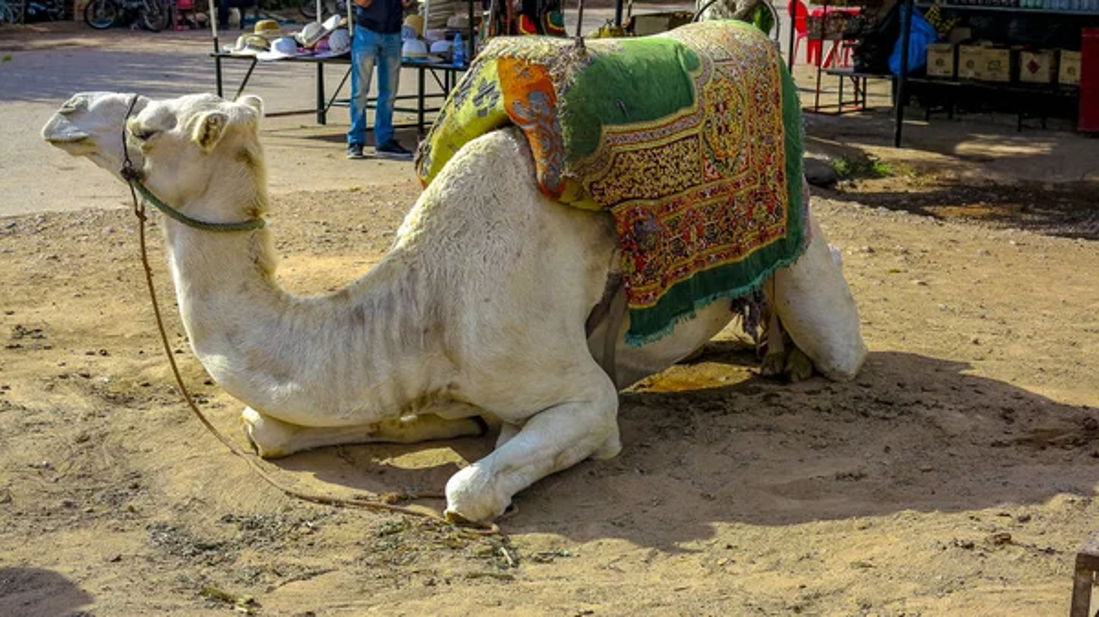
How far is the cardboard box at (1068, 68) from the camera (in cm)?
1501.6
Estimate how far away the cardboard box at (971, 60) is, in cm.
1582.0
